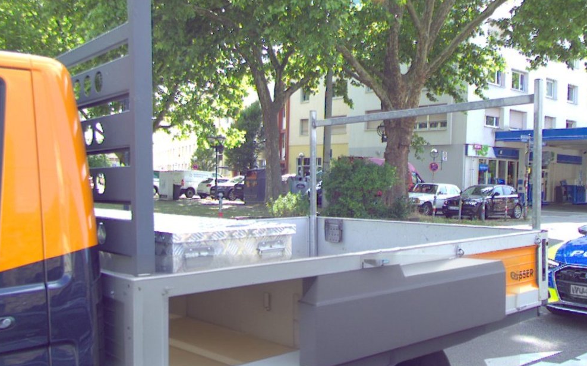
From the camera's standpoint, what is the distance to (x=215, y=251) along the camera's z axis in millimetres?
4256

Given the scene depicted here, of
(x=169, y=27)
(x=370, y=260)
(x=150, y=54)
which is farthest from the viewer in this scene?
(x=370, y=260)

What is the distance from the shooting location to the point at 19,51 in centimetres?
178

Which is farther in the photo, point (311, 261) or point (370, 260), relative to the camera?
point (311, 261)

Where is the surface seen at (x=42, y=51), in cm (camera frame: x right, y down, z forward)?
(-77, -39, 180)

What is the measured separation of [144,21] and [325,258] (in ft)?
10.8

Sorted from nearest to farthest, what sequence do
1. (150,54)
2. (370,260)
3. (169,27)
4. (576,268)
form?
1. (169,27)
2. (150,54)
3. (370,260)
4. (576,268)

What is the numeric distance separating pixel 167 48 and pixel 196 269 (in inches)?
104

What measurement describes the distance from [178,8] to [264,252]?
3.05 metres

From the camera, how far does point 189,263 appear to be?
4.13 metres

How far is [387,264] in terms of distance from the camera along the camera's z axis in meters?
4.32

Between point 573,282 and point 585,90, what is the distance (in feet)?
158

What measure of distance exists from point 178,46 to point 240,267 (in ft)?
9.31

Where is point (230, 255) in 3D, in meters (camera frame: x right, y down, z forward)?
(-0.47, 0.52, 4.34)

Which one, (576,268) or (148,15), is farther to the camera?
(576,268)

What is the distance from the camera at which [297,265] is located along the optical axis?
469 centimetres

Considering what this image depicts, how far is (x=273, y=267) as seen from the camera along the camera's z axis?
4.59 m

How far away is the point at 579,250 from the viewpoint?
6936mm

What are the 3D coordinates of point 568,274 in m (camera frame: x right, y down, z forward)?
(3.06, 0.99, 6.64)

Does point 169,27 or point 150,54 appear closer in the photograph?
point 169,27

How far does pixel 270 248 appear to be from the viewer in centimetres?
459

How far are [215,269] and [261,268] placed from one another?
0.41 meters

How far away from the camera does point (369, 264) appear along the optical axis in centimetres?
448
